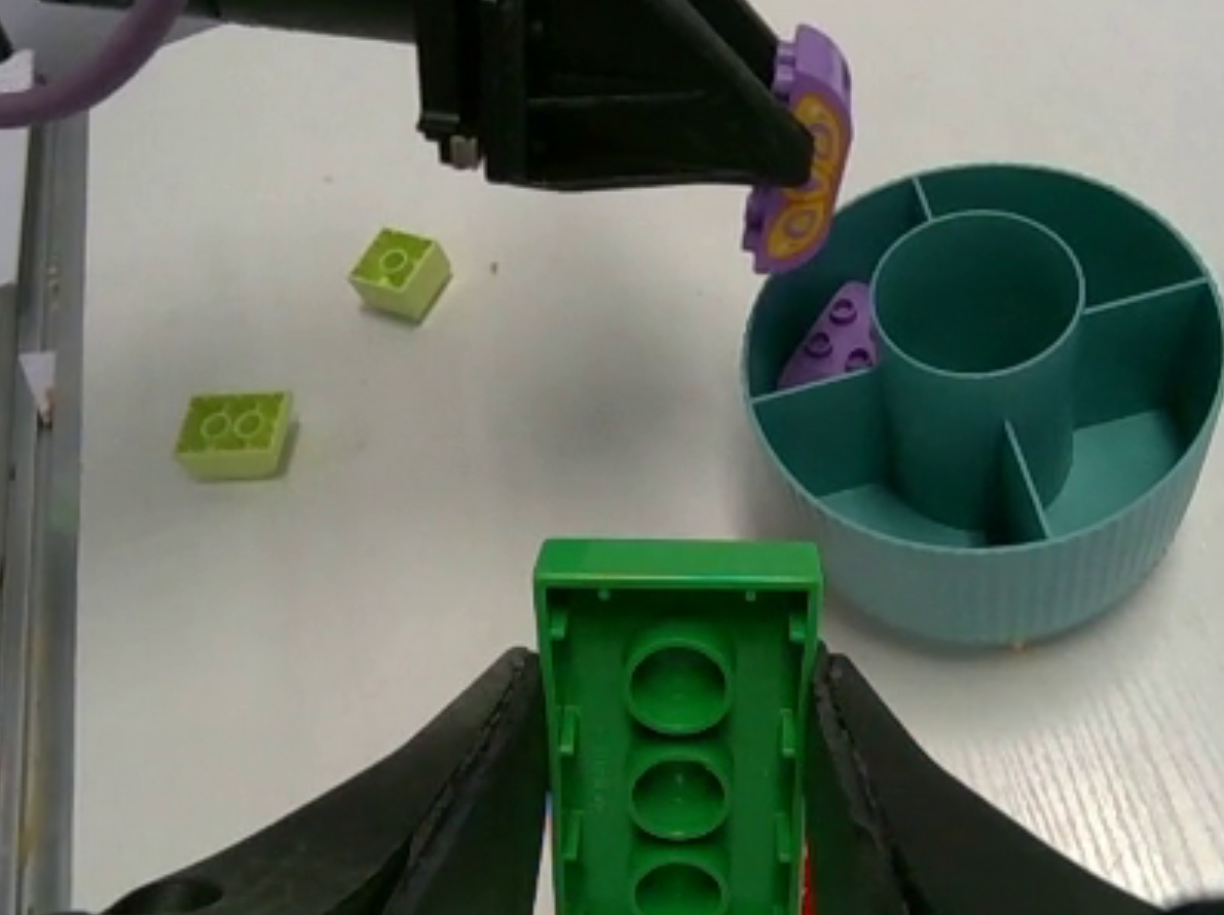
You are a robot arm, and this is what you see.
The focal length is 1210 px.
Q: Can you see whether the green plastic brick seen at (679, 645) or the purple brick seen at (837, 346) is farther from the camera?
A: The purple brick.
Q: Any idea how wide the lime green lego seen at (232, 435) is?
A: About 3.7 cm.
Q: If you measured straight from the green plastic brick seen at (679, 645) to the purple brick seen at (837, 346) with a ruler, what would you get?
A: About 29.4 cm.
Q: Estimate depth: the lime green lego seen at (232, 435).
A: About 51.6 cm.
